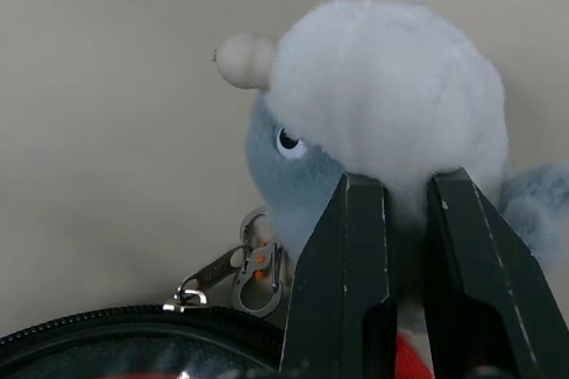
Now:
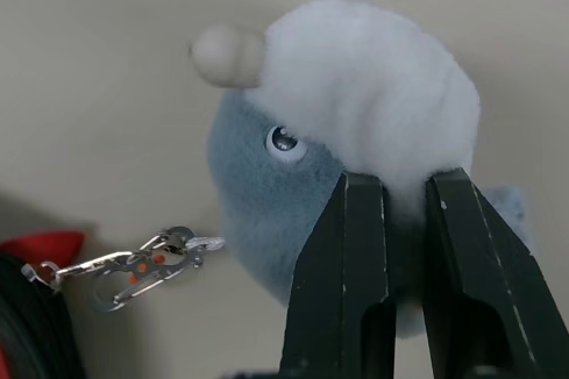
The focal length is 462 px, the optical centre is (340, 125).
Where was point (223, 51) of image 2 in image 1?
moved
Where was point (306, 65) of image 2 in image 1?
moved
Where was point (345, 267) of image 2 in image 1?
on the gripper
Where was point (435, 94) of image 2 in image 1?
moved
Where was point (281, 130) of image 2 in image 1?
moved
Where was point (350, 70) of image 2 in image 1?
moved
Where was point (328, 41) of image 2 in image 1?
moved
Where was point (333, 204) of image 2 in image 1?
on the gripper
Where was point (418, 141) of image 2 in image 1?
moved
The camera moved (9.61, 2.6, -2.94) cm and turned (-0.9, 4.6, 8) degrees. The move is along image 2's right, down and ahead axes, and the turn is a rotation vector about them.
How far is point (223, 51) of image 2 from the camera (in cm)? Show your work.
Match in image 1: it moved, so can't triangulate
Depth by eye ~ 9.0 cm
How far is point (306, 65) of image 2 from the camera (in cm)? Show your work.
Match in image 1: it moved, so can't triangulate
Depth by eye ~ 8.9 cm
